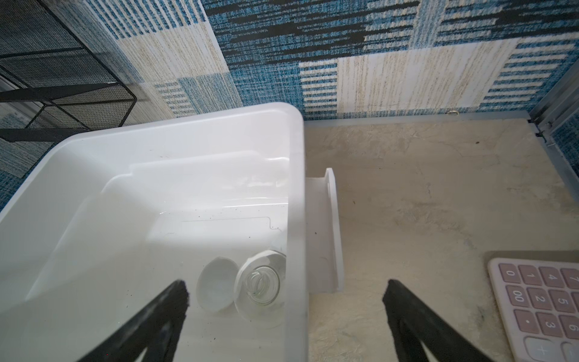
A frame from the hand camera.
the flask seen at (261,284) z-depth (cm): 23.0
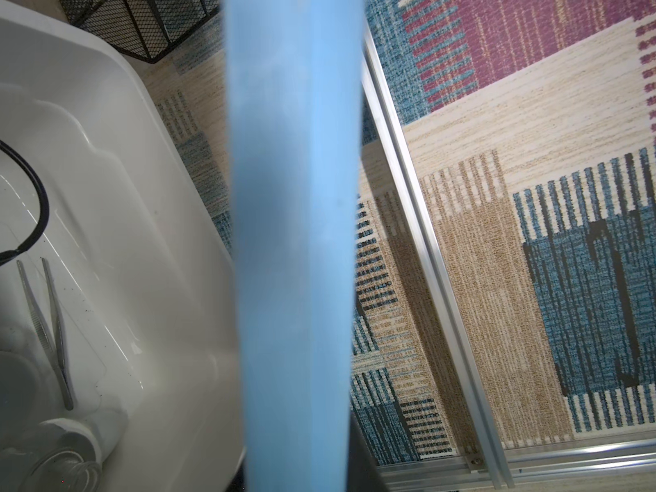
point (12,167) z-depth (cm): 24.4
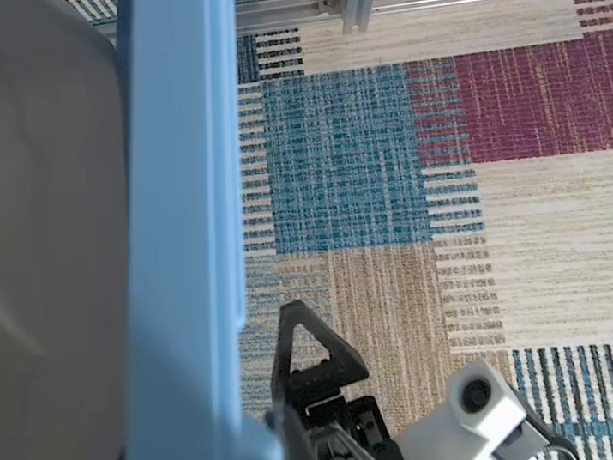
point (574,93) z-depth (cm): 75.1
